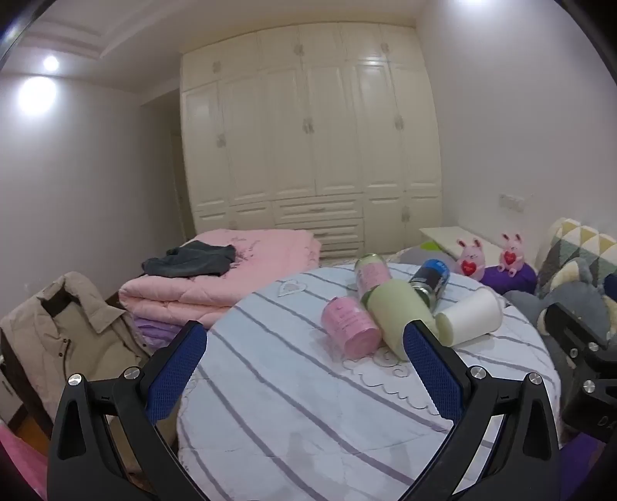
Comparing the point at [459, 226] and the point at [166, 81], the more distant object is the point at [166, 81].
The depth of the point at [440, 148] is 1.75m.
The depth of the point at [260, 86] is 1.69m.
The camera depth at the point at [357, 256] is 2.14m.
The point at [222, 108] sits 1.78m from the camera.
From where the picture was taken, the point at [103, 194] is about 1.97m away.
The distance from the point at [222, 108] to the point at [357, 256] is 1.86m.
